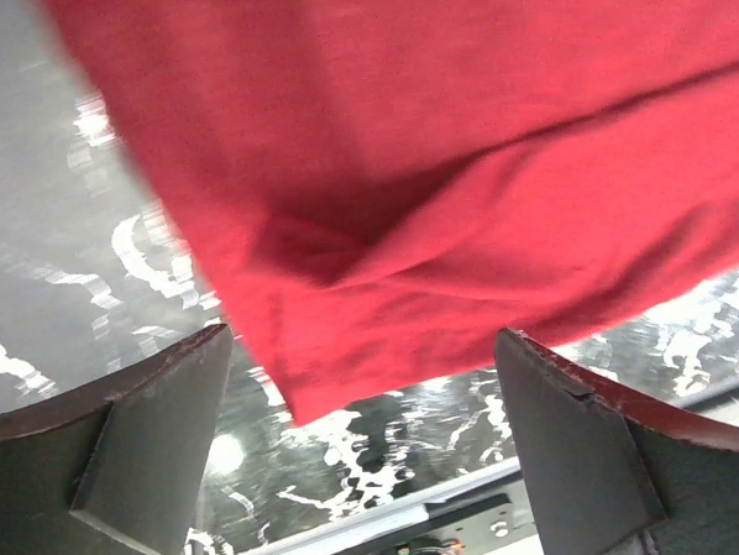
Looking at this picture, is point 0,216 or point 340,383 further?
point 340,383

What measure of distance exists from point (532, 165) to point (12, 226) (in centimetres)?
20.7

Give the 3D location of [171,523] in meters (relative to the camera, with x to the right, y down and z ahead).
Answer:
(-0.044, 0.054, 0.105)

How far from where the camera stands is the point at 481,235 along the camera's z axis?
224mm

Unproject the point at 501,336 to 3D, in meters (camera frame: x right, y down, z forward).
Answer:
(0.040, 0.018, 0.147)

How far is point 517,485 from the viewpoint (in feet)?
1.331

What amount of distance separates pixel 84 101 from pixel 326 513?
31.3cm

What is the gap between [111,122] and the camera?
161 millimetres

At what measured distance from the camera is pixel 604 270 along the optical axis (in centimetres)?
26.4

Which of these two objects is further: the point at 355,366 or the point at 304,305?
the point at 355,366

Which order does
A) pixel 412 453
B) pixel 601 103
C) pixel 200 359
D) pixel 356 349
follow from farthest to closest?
pixel 412 453 → pixel 356 349 → pixel 601 103 → pixel 200 359

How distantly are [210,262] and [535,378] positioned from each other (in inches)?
5.57

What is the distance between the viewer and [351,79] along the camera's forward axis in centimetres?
17.1

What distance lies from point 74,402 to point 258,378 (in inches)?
6.80

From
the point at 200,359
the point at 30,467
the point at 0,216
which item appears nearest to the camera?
the point at 30,467

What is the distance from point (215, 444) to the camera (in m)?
0.276

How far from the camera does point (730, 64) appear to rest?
0.678 ft

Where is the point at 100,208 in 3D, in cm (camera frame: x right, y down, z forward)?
(-10.0, -2.6, 17.8)

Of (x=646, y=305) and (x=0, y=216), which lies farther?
(x=646, y=305)

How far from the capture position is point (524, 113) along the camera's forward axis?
0.197 m

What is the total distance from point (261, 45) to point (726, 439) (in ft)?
0.522

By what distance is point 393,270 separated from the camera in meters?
0.207

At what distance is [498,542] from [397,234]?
395mm
